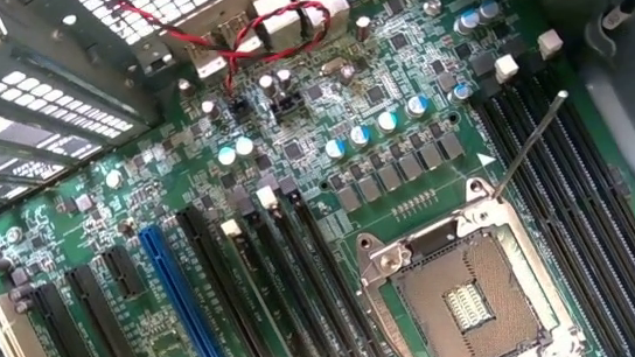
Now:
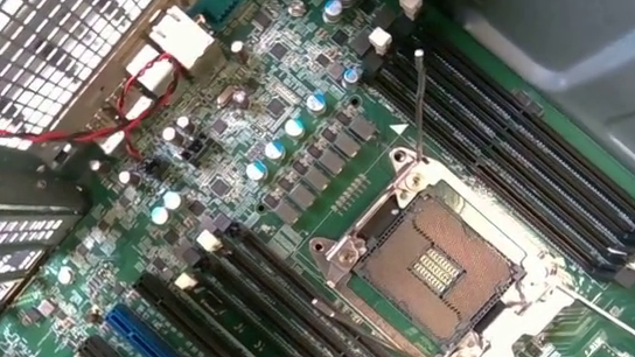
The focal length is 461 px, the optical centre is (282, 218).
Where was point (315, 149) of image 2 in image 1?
[397, 150]
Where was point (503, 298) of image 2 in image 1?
[521, 356]
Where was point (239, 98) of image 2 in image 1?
[347, 73]
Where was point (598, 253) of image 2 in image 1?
[628, 349]
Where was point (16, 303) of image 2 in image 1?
[57, 188]
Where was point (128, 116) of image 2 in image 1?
[239, 49]
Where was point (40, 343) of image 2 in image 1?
[66, 234]
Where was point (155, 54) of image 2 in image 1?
[287, 0]
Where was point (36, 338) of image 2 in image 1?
[64, 228]
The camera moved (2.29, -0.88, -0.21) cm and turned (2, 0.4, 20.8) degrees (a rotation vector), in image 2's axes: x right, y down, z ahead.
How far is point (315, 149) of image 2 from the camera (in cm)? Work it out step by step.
In image 1: (397, 150)
Lens distortion: small
Without the rotation = (397, 150) rotated by (-2, -0.4, -20.8) degrees = (364, 131)
Parallax in x = 364 - 315 = 49 px
Pixels from centre = 364 - 282 = 82 px
Depth = (focal length * move right - pixels from centre * move ahead) / parallax = (461 * 2.29 - 82 * (-0.21)) / 49 = (1055.69 - (-17.22)) / 49 = 1072.91 / 49 = 21.9 cm
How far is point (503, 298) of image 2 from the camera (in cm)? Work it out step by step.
In image 1: (521, 356)
Lens distortion: small
Without the rotation = (521, 356) rotated by (-2, -0.4, -20.8) degrees = (555, 279)
Parallax in x = 555 - 503 = 52 px
Pixels from centre = 555 - 282 = 273 px
Depth = (focal length * move right - pixels from centre * move ahead) / parallax = (461 * 2.29 - 273 * (-0.21)) / 52 = (1055.69 - (-57.33)) / 52 = 1113.02 / 52 = 21.4 cm
